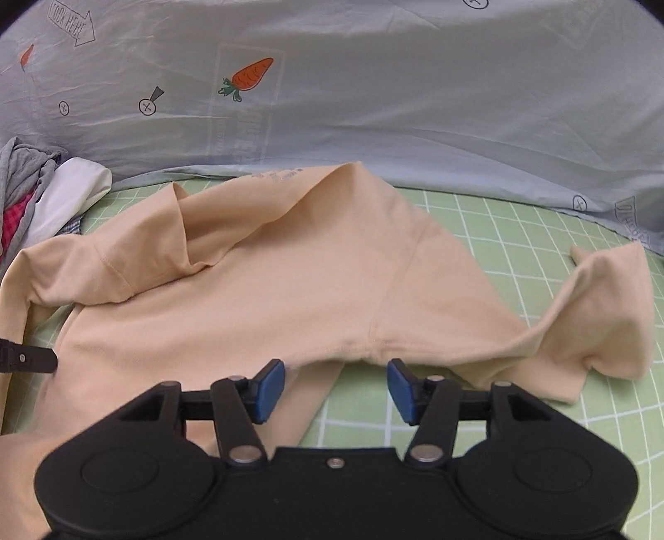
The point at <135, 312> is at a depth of 0.182 m.
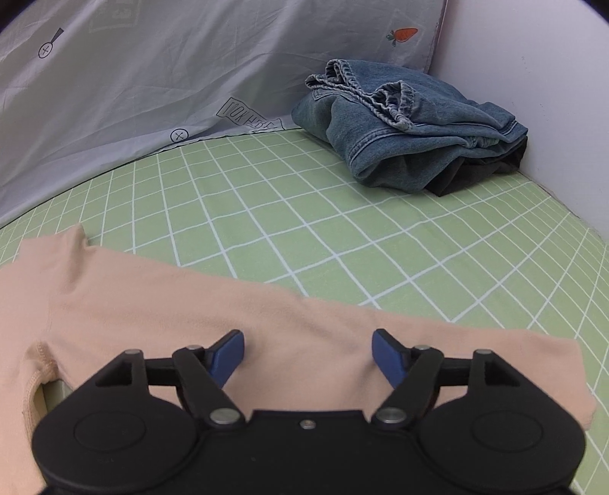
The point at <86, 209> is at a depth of 0.268 m.
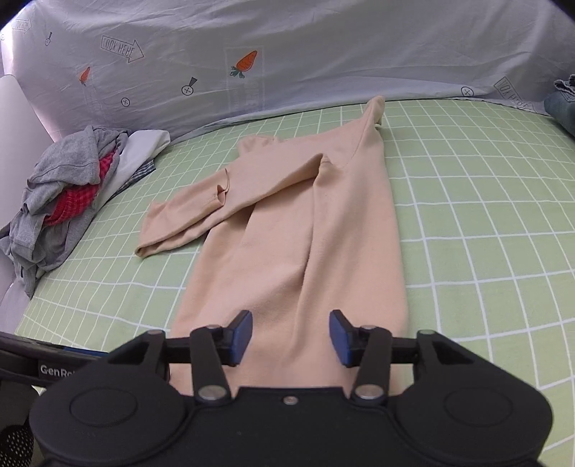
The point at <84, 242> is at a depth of 0.389 m.
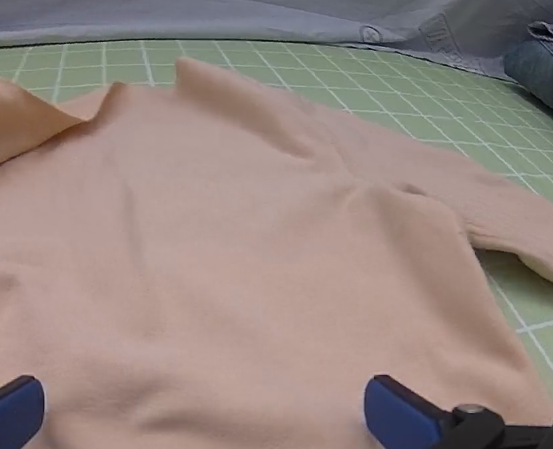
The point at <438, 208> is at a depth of 0.230 m.
